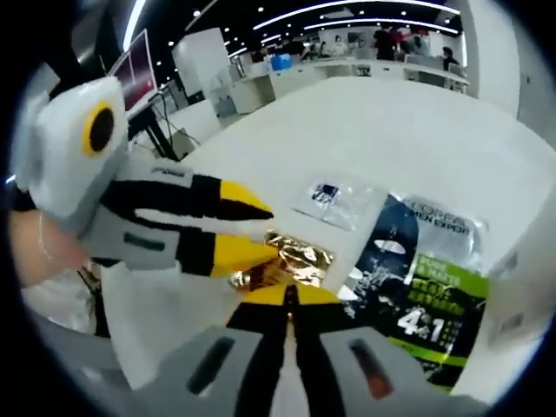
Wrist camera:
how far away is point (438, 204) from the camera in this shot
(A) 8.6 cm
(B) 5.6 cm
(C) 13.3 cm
C
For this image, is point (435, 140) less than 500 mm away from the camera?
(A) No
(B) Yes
B
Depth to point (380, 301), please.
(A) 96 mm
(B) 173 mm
A
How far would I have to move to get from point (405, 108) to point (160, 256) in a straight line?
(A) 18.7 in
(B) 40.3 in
A
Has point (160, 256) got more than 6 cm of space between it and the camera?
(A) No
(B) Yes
B
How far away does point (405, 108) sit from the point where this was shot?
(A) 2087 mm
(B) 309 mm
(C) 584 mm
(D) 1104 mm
B
